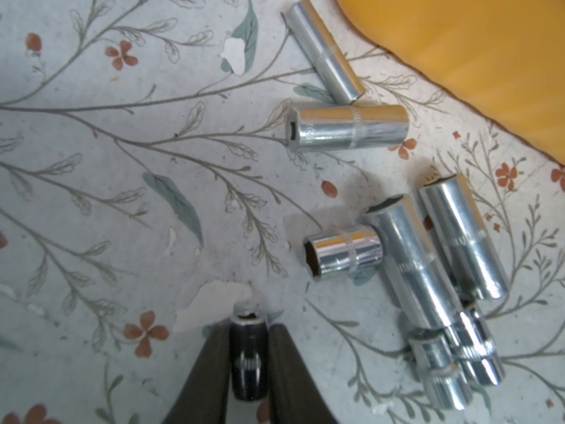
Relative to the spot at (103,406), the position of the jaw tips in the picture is higher.
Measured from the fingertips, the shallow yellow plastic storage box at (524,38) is 13.4 cm away.
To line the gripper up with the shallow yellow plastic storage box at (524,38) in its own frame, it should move 9.0 cm to the right and 9.3 cm up.
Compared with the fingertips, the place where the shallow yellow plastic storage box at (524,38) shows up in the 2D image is higher.
